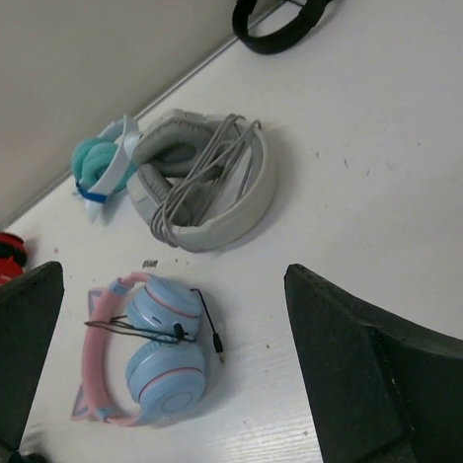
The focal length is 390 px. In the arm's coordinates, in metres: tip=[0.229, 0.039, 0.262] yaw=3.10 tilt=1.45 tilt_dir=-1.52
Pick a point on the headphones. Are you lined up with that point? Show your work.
Headphones: at (159, 364)
Spot straight below the gripper: (379, 370)
Offset right in the image: about -0.175 m
Offset up in the image: about 0.016 m
Image right, in the arm's axes = (cos(yaw), sin(yaw)) = (cos(3.10), sin(3.10)) = (-0.999, 0.042)
Image up, in the arm's axes = (-sin(yaw), cos(yaw)) = (-0.042, -0.999)
Move = offset right * image right + offset up * image up = -0.175 * (-0.999, 0.042) + 0.016 * (-0.042, -0.999) = (0.174, -0.023) m
Goal = tip + move = (0.229, 0.039) + (0.174, -0.023) = (0.403, 0.016) m
Distance to move = sqrt(0.174^2 + (-0.023)^2) = 0.176 m
Lined up (within 0.02 m)? 0.176 >= 0.02, so no
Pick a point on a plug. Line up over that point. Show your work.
Plug: at (216, 349)
Spot straight below the gripper: (379, 370)
Offset right in the image: about -0.153 m
Offset up in the image: about 0.038 m
Image right, in the arm's axes = (cos(yaw), sin(yaw)) = (cos(3.10), sin(3.10)) = (-0.999, 0.042)
Image up, in the arm's axes = (-sin(yaw), cos(yaw)) = (-0.042, -0.999)
Move = offset right * image right + offset up * image up = -0.153 * (-0.999, 0.042) + 0.038 * (-0.042, -0.999) = (0.151, -0.044) m
Goal = tip + move = (0.229, 0.039) + (0.151, -0.044) = (0.380, -0.005) m
Distance to move = sqrt(0.151^2 + (-0.044)^2) = 0.157 m
Lined up to begin with (within 0.02 m)? 0.157 >= 0.02, so no
